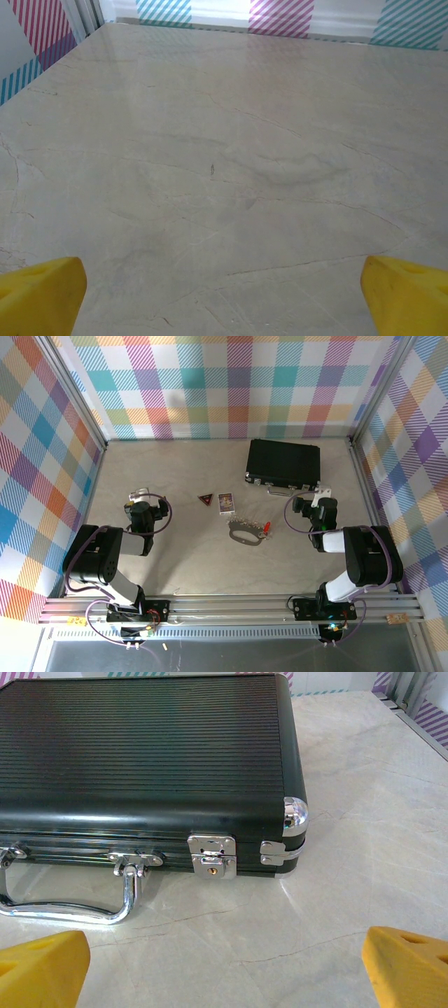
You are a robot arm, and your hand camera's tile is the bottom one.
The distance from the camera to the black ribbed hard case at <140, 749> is 18.8 cm.
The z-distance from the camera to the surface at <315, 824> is 22.4 cm.
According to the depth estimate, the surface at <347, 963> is 15.3 cm from the camera.
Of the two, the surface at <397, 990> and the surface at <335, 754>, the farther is the surface at <335, 754>.
